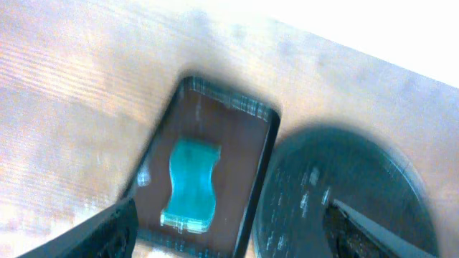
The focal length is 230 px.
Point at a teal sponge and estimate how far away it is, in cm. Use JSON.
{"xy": [190, 183], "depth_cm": 34.1}
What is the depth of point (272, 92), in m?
0.46
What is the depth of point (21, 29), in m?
0.38
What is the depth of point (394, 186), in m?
0.45
